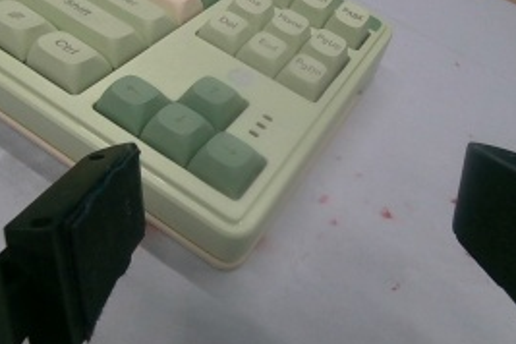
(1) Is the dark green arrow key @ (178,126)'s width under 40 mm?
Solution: Yes
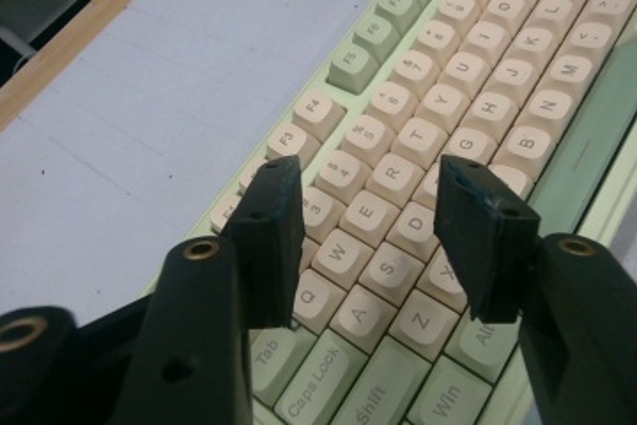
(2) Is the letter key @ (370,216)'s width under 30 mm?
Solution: Yes
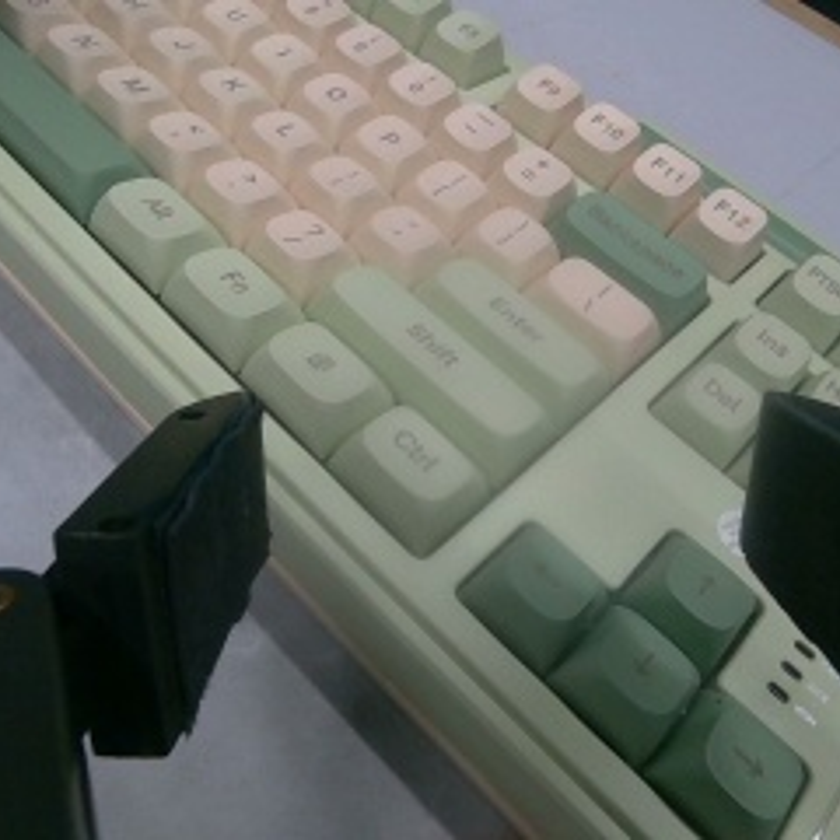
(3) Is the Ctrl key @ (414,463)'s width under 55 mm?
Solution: Yes
